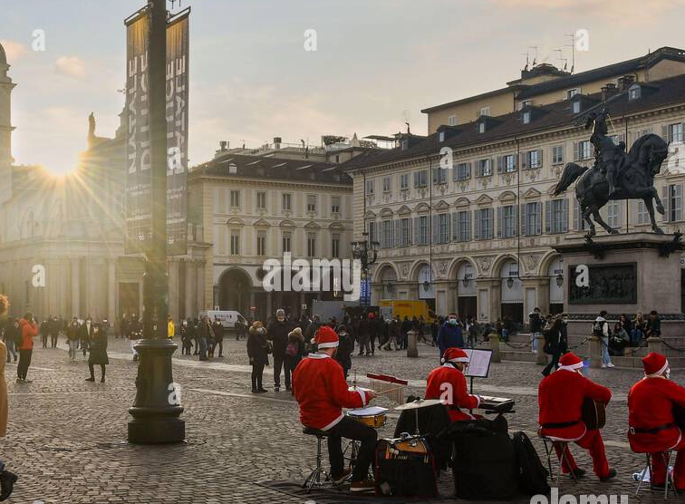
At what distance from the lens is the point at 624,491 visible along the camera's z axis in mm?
9205

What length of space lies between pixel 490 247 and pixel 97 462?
55817 millimetres

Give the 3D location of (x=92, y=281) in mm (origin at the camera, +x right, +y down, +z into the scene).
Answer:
(-18530, 2180, 72223)

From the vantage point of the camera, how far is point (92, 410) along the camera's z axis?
16739 millimetres

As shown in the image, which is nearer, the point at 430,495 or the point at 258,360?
the point at 430,495

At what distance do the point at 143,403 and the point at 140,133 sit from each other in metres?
3.41

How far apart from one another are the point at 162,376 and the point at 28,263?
212 feet

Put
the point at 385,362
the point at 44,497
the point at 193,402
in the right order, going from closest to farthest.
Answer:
the point at 44,497 < the point at 193,402 < the point at 385,362

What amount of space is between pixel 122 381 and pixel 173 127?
44.0 ft

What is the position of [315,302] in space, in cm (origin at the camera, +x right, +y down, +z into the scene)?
(-169, 317, 6153)

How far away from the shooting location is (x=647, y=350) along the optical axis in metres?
26.3

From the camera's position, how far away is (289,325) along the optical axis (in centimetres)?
3221

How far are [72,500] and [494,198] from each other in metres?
58.7

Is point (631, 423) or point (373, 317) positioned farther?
point (373, 317)

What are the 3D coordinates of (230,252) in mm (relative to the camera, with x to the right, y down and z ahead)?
(-9077, 48, 79374)

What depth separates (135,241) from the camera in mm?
12563

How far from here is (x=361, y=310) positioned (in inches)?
2398

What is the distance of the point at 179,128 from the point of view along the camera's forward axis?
12.3 m

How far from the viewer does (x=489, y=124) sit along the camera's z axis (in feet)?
225

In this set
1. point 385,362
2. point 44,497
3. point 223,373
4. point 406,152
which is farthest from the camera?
point 406,152

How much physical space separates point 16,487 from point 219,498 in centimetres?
216

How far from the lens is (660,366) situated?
356 inches

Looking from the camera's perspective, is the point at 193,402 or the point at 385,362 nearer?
the point at 193,402
